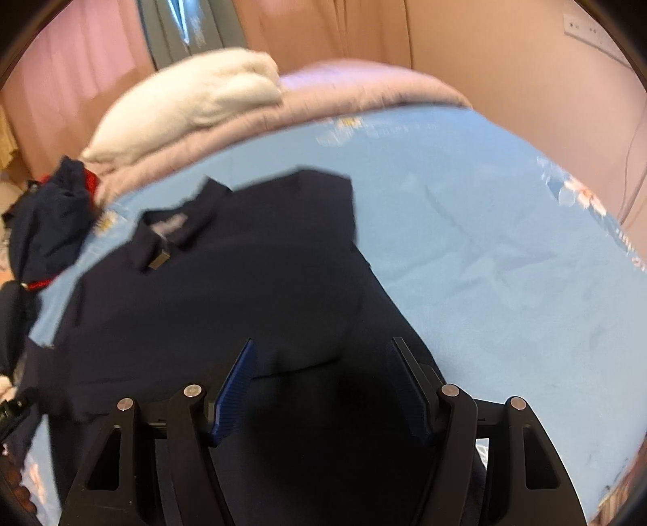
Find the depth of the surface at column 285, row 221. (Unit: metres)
Roughly 0.247 metres from the viewpoint.
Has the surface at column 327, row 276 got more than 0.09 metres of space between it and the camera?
Yes.
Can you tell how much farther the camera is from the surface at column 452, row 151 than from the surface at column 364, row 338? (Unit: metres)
Something like 0.169 metres.
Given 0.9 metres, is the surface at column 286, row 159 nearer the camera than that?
Yes.
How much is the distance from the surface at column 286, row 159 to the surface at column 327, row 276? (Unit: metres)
0.284 metres
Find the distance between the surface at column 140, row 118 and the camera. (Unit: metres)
About 0.359 metres.
